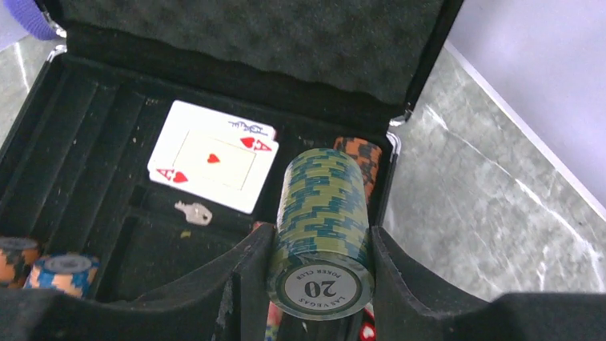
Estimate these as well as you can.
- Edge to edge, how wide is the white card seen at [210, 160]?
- About 5.9 centimeters.
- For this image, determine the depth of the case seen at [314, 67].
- 27.3 centimeters.
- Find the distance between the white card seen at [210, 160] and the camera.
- It's roughly 28.2 centimeters from the lens.
